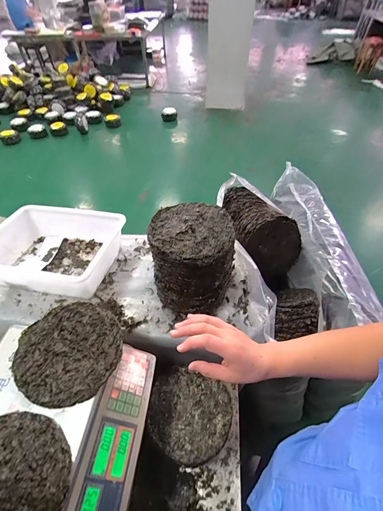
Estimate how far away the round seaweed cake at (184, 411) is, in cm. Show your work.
Opposite edges: (185, 368), (186, 466)
Physical size ≈ 22.8 cm
Size in pixels = √((186 − 185)² + (466 − 368)²) = 98 px
Focal length ≈ 270 px
Depth = focal length × physical size ÷ size in pixels = 270 × 22.8 ÷ 98 = 62.8 cm
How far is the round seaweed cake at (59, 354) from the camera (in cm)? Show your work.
Opposite edges: (13, 356), (121, 356)
Physical size ≈ 21.0 cm
Size in pixels = 121 − 13 = 108 px
Depth = focal length × physical size ÷ size in pixels = 270 × 21.0 ÷ 108 = 52.5 cm
